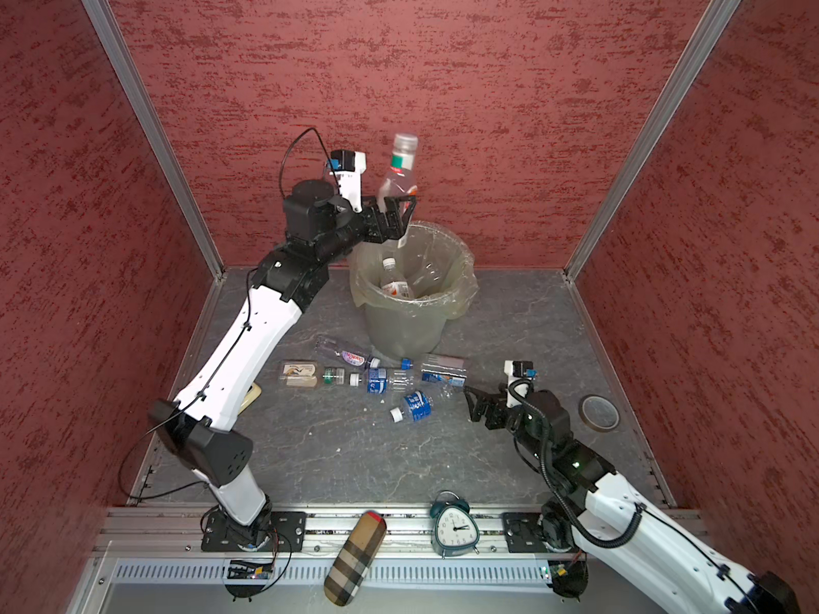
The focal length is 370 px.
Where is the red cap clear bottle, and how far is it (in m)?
(426, 273), 0.972 m
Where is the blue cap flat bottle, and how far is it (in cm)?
(451, 369), 99.6 cm
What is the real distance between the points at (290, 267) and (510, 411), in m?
0.503
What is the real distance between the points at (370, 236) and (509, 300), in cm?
70.8
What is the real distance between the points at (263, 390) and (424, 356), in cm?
42.8
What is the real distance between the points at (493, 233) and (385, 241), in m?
0.659
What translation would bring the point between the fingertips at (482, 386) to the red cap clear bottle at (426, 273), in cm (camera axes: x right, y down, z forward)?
-10.7, -26.3, 14.4
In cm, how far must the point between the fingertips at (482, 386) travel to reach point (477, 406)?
10.2
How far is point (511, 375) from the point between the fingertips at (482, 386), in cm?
11.3
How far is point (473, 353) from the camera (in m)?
1.041
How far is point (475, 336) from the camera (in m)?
1.079
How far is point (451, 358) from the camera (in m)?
0.985
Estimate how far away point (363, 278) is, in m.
0.827
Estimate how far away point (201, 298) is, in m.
1.207
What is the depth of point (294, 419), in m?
0.917
